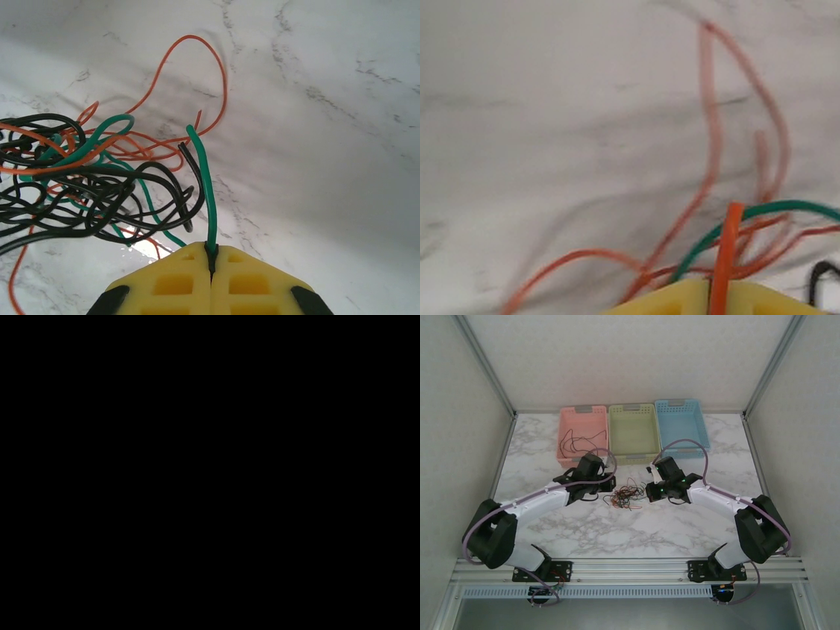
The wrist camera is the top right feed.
**Question:** Depth of pixel [607, 114] from the viewer (cm)? Tell me briefly.
**Answer:** That's 18.9cm.

**Question:** Could you estimate how far pixel [684, 108] is from the camera (cm)? Tell me briefly.
**Answer:** Its depth is about 19.8cm.

**Question:** What distance separates pixel [827, 179] from the camera (cm)? Tell me briefly.
**Answer:** About 21.5cm.

**Question:** Depth estimate for pixel [756, 250], please. [cm] Tell me briefly.
**Answer:** The camera is 20.3cm from pixel [756, 250].

**Question:** How far is pixel [687, 255] from where the picture was taken (cm)? Tell me briefly.
**Answer:** Somewhere near 19.3cm.

**Question:** What is the distance between the camera and pixel [532, 35] (cm)? Tell me briefly.
**Answer:** The camera is 18.3cm from pixel [532, 35].

**Question:** Estimate how far from the lens pixel [631, 33] is. [cm] Tell me briefly.
**Answer:** Estimated at 19.3cm.

